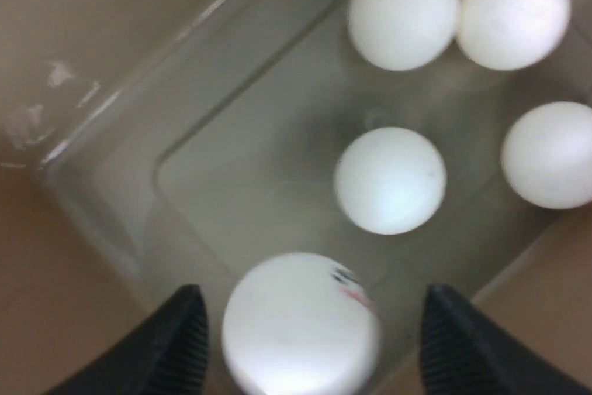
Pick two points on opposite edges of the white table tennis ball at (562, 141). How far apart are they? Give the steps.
Physical size ≈ 3.8 cm
Opposite edges: (562, 102), (562, 208)
Size in pixels = 208 − 102 = 106 px
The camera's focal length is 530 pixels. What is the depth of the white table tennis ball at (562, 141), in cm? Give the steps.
Depth = focal length × physical size / size in pixels = 530 × 3.8 / 106 = 19.0 cm
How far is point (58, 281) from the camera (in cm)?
18.3
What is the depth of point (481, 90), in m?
0.21
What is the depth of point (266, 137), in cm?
21.2
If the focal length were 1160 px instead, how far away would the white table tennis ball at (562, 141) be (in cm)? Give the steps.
Depth = focal length × physical size / size in pixels = 1160 × 3.8 / 106 = 41.6 cm
